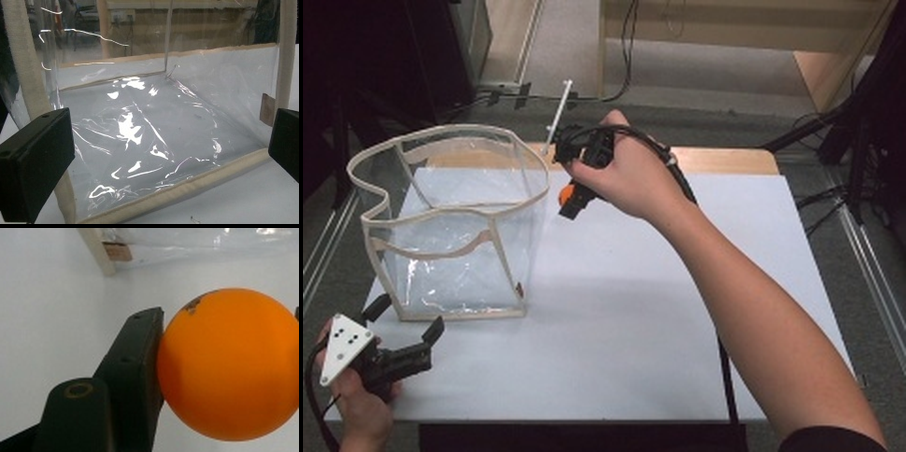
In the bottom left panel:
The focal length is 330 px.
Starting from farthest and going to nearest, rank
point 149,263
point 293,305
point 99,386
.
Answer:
point 149,263, point 293,305, point 99,386

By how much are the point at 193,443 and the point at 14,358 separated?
0.178m

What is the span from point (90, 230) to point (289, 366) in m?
0.177

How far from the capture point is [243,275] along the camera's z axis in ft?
0.910

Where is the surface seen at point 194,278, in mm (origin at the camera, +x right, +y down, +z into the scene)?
(40, -54, 286)

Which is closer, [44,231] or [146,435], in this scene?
[146,435]

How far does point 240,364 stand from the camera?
80mm

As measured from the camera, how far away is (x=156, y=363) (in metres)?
0.093

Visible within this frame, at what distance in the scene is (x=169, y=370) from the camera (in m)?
0.089

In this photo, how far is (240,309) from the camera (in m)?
0.088

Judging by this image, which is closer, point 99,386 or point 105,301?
point 99,386

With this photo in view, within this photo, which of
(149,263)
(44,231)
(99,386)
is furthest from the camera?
(44,231)

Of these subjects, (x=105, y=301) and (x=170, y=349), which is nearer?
(x=170, y=349)

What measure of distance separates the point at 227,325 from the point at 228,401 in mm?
20

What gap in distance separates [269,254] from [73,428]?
0.256 m

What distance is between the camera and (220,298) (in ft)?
0.306

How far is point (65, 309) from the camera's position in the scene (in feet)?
1.020

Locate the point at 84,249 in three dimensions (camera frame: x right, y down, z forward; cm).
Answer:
(-5.6, -8.0, 30.7)

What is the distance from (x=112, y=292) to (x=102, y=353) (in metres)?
0.055

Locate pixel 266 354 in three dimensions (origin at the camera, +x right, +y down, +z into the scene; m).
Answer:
(0.029, 0.004, 0.079)

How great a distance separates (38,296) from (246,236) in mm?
193

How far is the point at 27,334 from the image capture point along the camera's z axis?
318mm

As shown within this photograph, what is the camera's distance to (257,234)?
0.902 ft
